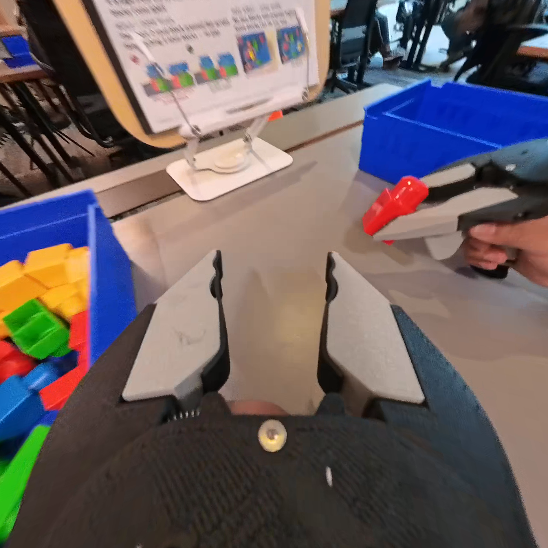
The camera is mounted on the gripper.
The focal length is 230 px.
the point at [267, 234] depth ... 14 inches
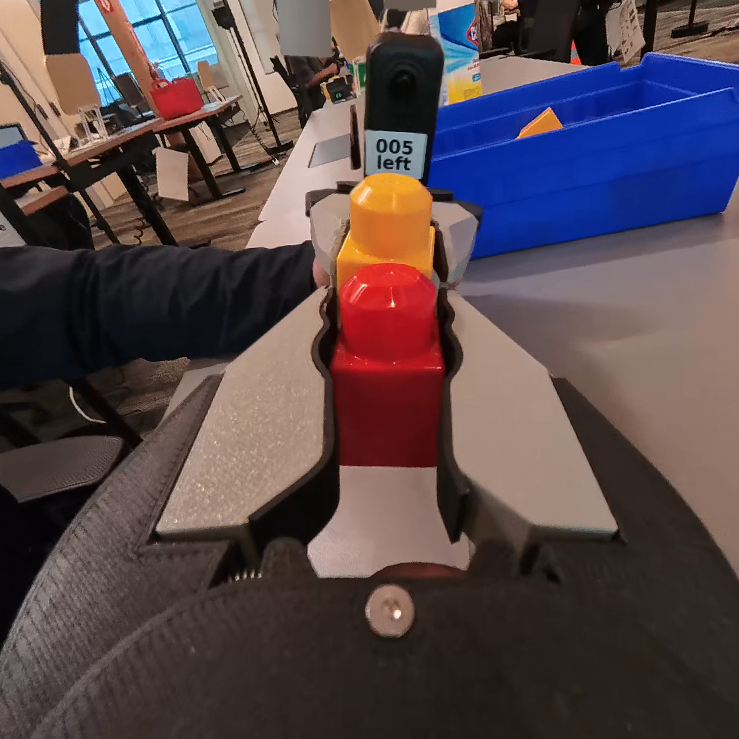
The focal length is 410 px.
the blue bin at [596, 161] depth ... 12 inches
